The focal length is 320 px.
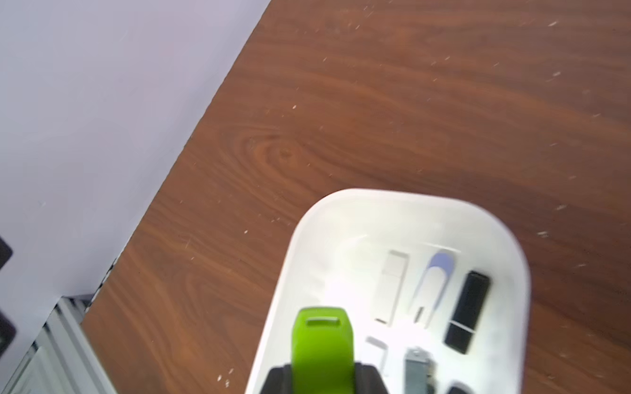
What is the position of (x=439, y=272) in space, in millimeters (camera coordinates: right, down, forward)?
(102, 59, 264)

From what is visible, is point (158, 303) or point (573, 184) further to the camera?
point (158, 303)

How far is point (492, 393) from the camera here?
21.9cm

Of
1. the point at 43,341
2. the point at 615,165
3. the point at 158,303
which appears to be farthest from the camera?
the point at 43,341

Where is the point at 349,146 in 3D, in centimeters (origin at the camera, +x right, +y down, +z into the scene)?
(3.9, -5.2, 36.3)

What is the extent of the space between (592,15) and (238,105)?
41.1 centimetres

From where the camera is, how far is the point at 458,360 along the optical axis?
0.783ft

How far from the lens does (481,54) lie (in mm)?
336

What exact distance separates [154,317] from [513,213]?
0.407m

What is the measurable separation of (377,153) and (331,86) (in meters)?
0.120

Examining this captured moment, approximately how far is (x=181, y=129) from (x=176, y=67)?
0.090 metres

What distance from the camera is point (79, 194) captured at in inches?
17.74

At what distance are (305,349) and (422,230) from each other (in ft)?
0.594

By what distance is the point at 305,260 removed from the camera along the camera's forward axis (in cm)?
28.0

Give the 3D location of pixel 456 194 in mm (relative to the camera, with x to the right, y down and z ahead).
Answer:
(127, -2, 290)

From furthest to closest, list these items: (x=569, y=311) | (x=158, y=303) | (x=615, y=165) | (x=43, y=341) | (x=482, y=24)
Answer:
(x=43, y=341) > (x=158, y=303) > (x=482, y=24) > (x=615, y=165) > (x=569, y=311)

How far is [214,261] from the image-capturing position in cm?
38.3

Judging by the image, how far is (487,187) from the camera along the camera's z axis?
28.2cm

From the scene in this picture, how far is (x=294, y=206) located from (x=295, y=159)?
0.059 m

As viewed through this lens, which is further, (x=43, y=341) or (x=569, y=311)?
(x=43, y=341)

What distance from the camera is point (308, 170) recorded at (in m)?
0.375

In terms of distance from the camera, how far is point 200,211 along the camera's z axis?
16.87 inches
